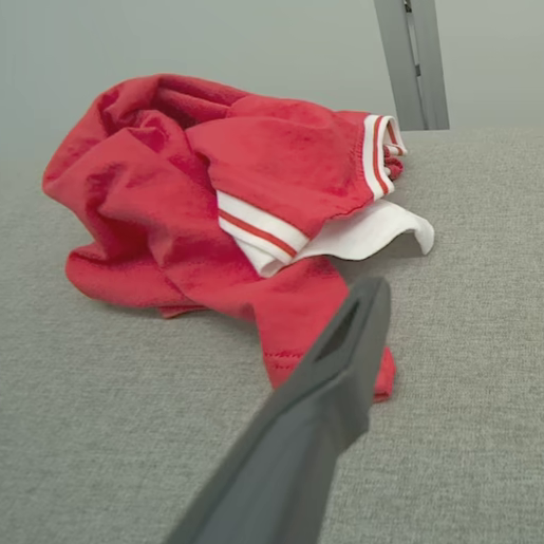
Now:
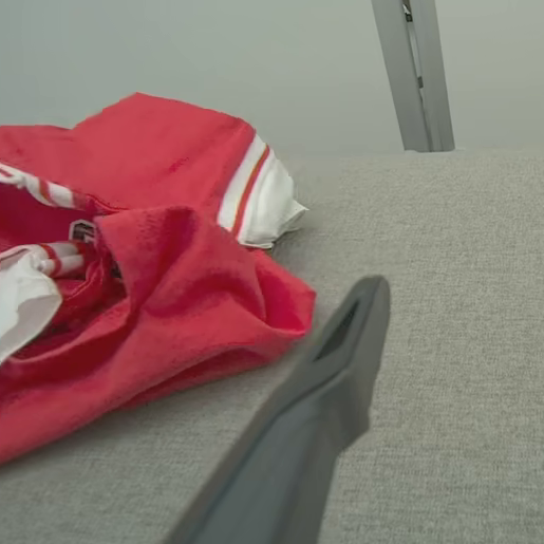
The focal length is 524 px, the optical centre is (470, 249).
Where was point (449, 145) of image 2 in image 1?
[444, 124]
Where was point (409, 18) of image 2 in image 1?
[408, 9]
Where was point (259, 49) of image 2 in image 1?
[260, 31]
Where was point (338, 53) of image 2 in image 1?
[338, 36]
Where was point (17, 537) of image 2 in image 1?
[47, 455]
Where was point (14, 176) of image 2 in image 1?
moved
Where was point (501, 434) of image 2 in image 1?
[493, 365]
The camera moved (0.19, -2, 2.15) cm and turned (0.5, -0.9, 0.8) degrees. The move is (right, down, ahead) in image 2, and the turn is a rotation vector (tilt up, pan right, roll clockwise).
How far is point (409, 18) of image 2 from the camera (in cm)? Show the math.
In image 1: (408, 9)
Lens distortion: small
Without the rotation = (408, 9) rotated by (-0.5, 0.9, -0.8) degrees = (413, 16)
Parallax in x = 413 - 409 = 4 px, too small to triangulate
Estimated depth ≈ 65.8 cm
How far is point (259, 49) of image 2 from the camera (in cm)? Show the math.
In image 1: (260, 31)
Lens distortion: small
Without the rotation = (260, 31) rotated by (-0.5, 0.9, -0.8) degrees = (267, 41)
Parallax in x = 267 - 259 = 8 px, too small to triangulate
Estimated depth ≈ 69.0 cm
